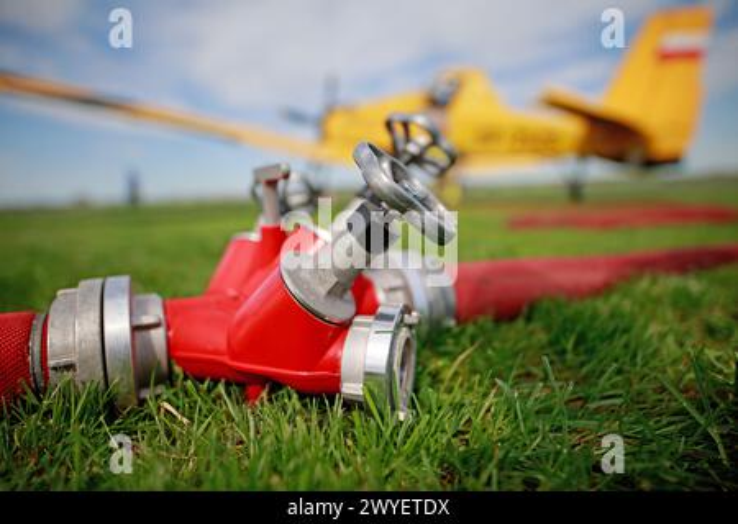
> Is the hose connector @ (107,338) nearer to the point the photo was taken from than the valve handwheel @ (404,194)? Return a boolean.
False
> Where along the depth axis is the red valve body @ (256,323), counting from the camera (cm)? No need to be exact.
About 50 centimeters from the camera.
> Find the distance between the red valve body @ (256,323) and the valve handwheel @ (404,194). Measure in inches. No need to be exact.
About 8 inches apart.
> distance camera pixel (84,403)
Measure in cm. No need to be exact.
Depth: 49 centimeters.
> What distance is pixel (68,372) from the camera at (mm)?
It's 497 millimeters away.
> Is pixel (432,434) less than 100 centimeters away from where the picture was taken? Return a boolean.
True
